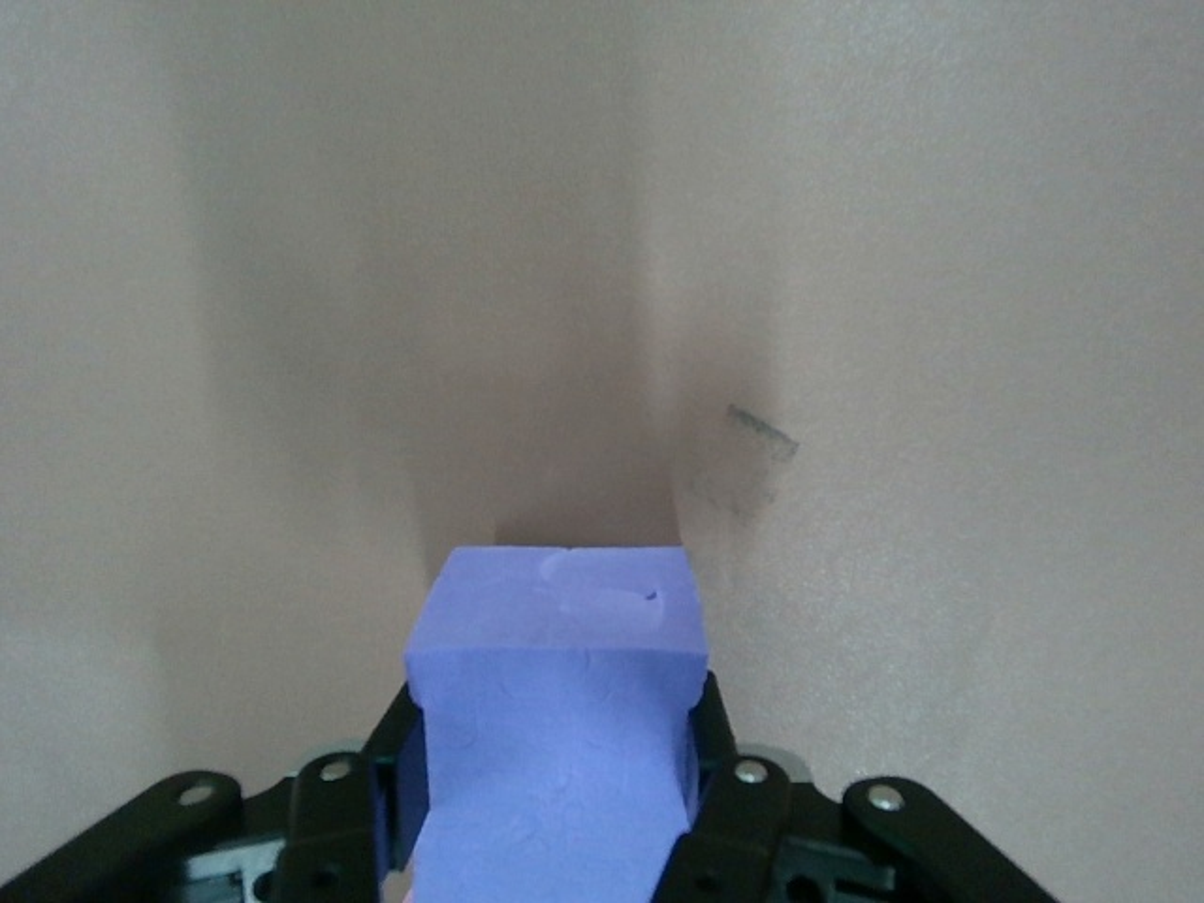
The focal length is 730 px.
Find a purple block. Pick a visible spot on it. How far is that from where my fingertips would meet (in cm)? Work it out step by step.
Where the fingertips would meet: pixel (562, 735), depth ≈ 16.4 cm
Purple block: pixel (557, 659), depth ≈ 13.2 cm
Ahead = object depth - fingertip depth = 13.2 - 16.4 = -3.2 cm
Right of the fingertips ≈ 0.1 cm
Down from the fingertips ≈ -2.6 cm
Total distance = √(ahead² + right² + down²) = √((-3.2)² + 0.1² + (-2.6)²) = 4.1 cm
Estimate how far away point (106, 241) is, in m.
0.193
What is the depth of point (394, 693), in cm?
20.8
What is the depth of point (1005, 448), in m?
0.175
